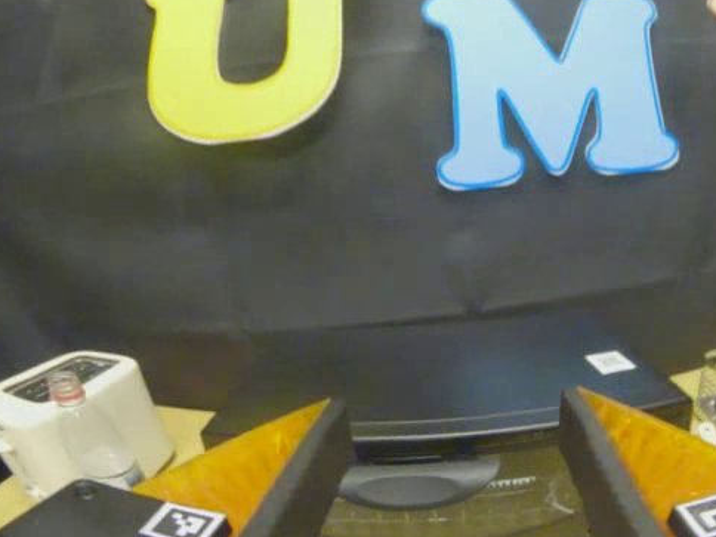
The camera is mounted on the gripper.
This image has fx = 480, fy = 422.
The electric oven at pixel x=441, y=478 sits 11 in from the camera.
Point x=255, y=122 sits 24 in from the camera.
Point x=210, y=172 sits 26 in from the camera.
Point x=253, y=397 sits 15 in from the camera.
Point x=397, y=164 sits 24 in from the camera.
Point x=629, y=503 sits 3 in from the camera.
